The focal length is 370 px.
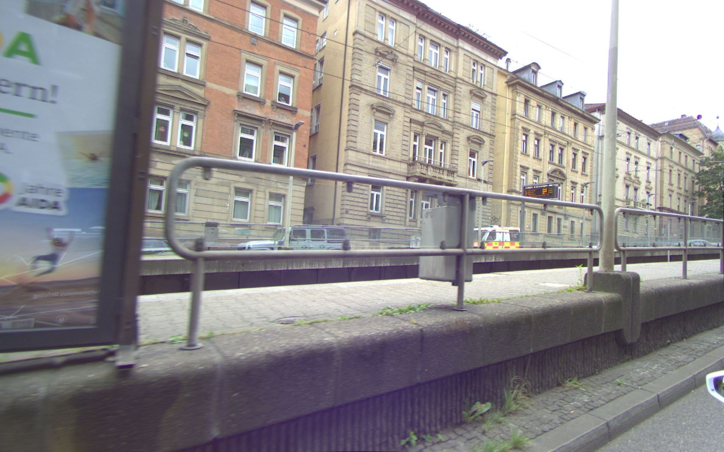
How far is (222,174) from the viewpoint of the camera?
19.7 meters

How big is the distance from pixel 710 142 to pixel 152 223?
90.4 meters

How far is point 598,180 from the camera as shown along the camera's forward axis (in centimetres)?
428

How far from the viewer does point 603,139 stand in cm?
422

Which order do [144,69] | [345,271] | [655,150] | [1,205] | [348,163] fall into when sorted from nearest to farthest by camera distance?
1. [1,205]
2. [144,69]
3. [345,271]
4. [348,163]
5. [655,150]

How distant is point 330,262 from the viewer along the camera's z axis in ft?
36.1

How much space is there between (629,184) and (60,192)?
57871mm

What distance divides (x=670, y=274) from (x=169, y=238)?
674cm

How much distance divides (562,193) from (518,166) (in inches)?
309

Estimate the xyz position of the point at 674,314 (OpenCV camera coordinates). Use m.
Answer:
(4.14, 1.10, 4.96)

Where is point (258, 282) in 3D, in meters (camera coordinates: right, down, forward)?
(-3.00, 1.46, 10.51)

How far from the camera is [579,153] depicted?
40398 millimetres

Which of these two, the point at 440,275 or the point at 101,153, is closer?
the point at 101,153

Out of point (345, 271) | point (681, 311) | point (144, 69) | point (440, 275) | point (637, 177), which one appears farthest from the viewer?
point (637, 177)

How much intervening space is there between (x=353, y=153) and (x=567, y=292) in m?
21.4

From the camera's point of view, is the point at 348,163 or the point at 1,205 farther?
the point at 348,163

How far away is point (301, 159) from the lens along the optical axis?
22174 mm

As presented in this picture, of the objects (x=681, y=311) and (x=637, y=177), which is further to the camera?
(x=637, y=177)

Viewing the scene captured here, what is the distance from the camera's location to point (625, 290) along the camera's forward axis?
12.9 feet

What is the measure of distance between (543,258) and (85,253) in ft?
65.0

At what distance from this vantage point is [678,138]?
55959 millimetres

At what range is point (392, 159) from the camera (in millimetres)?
26073

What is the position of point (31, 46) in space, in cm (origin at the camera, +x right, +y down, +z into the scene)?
(-135, -71, 150)
